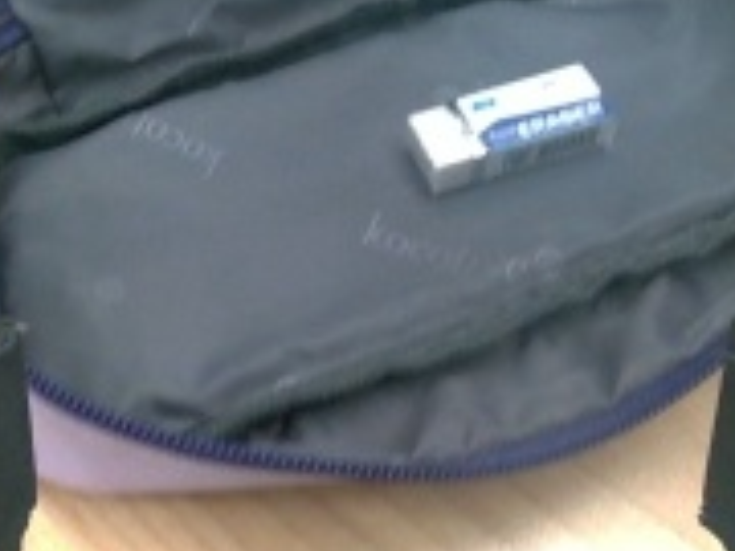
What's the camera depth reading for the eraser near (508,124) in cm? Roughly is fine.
20 centimetres from the camera.
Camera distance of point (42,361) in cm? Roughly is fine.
It's about 17 centimetres away.
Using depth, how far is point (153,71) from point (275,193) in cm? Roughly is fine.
Roughly 5 centimetres.
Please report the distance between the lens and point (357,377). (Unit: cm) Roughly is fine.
17 centimetres, roughly.
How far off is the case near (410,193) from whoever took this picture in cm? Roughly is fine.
20 centimetres, roughly.
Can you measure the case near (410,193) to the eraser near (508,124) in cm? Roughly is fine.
Just about 3 centimetres.
